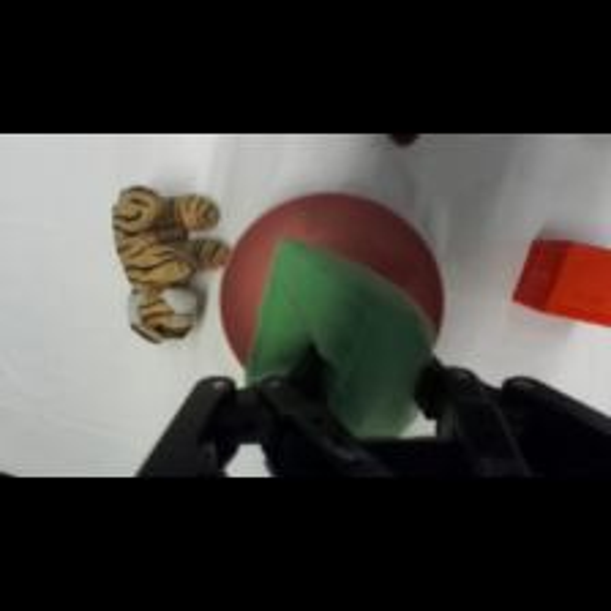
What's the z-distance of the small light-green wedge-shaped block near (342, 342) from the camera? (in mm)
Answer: 129mm
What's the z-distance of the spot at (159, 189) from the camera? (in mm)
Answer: 318mm
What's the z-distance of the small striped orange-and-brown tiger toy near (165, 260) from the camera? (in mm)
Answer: 267mm
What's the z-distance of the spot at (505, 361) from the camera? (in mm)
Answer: 317mm
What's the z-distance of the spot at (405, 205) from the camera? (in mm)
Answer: 297mm
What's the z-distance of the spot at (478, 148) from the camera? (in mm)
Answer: 281mm
